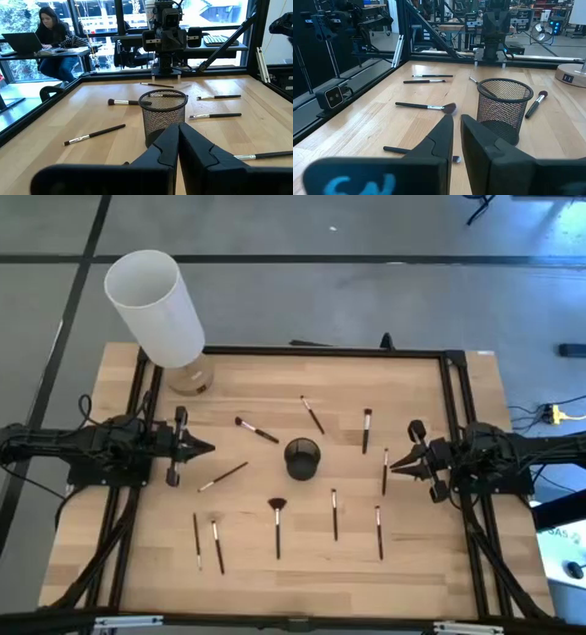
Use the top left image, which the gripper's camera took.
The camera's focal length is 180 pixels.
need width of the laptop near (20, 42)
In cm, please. 25.7 cm
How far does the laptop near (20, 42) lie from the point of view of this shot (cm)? 205.2 cm
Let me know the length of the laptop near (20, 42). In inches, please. 14.6 in
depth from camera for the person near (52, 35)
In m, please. 2.622 m
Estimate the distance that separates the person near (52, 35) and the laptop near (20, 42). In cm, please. 64.0 cm
